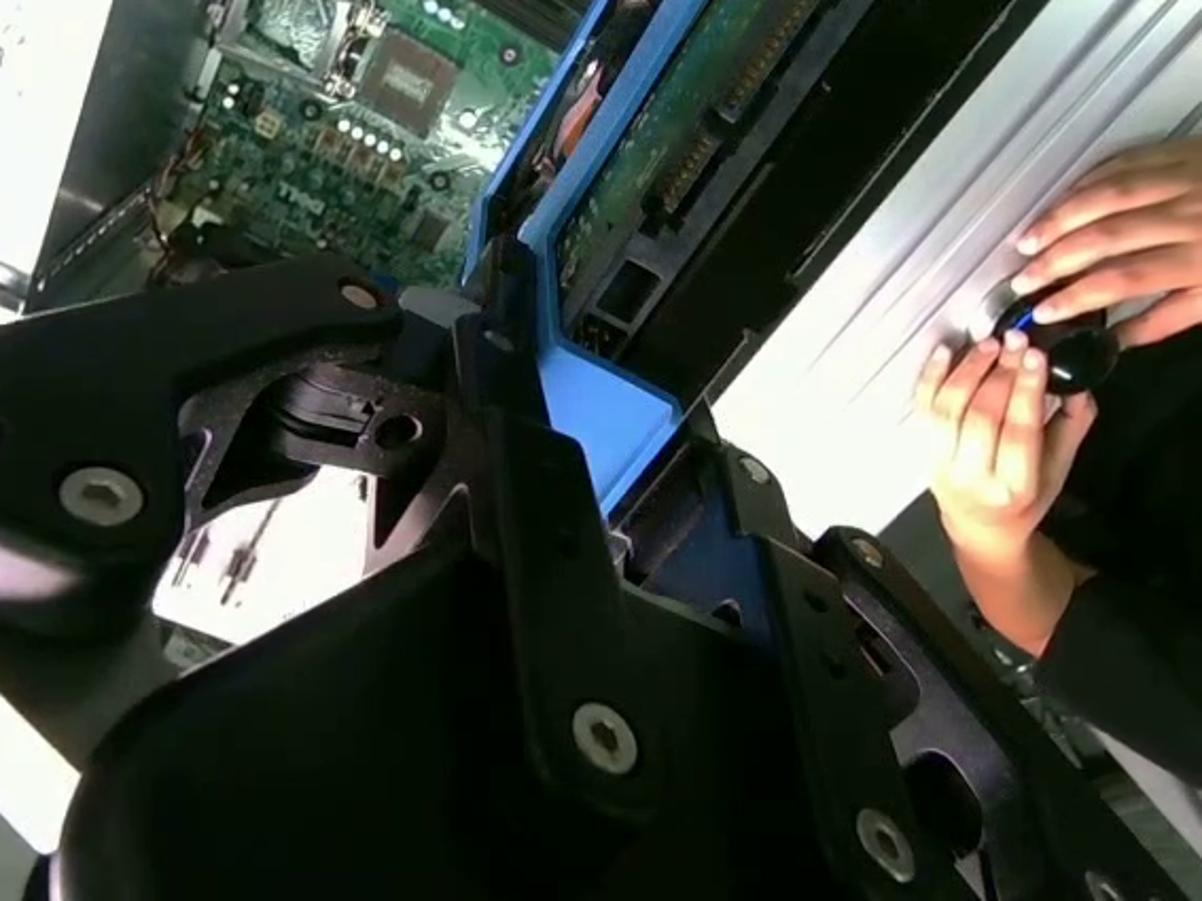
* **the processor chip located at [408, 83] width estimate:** 1.6 inches
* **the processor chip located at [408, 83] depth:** 16.5 inches
